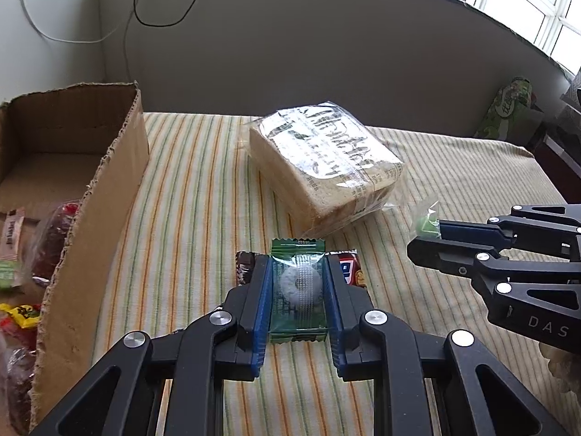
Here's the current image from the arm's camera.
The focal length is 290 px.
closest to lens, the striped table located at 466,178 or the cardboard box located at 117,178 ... the cardboard box
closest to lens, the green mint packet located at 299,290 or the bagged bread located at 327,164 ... the green mint packet
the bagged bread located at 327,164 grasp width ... 8.6 cm
